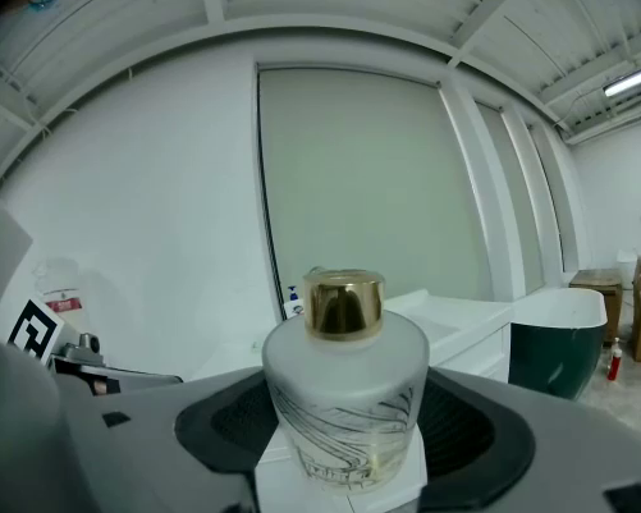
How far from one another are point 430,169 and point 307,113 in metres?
0.906

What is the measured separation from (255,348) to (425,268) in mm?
1019

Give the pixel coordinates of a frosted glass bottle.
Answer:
(347,390)

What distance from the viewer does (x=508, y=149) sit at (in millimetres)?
1341

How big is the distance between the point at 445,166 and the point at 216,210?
4.930 feet

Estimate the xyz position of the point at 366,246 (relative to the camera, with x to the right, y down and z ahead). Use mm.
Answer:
(252, -58, 1042)

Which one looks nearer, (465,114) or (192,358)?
(192,358)

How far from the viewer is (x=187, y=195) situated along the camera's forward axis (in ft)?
2.661

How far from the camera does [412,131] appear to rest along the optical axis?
120.0 cm

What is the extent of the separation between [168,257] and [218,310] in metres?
0.332

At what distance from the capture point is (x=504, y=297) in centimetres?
103.8

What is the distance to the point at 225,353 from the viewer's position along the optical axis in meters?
0.702

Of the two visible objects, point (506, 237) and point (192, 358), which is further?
point (506, 237)

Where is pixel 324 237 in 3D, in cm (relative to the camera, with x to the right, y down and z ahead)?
(1.9, -10.2, 101.9)

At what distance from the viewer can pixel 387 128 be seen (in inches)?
46.04

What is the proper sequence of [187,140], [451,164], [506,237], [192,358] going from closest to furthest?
[192,358] → [187,140] → [506,237] → [451,164]

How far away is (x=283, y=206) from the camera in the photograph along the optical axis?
1014 mm

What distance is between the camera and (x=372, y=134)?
3.755ft
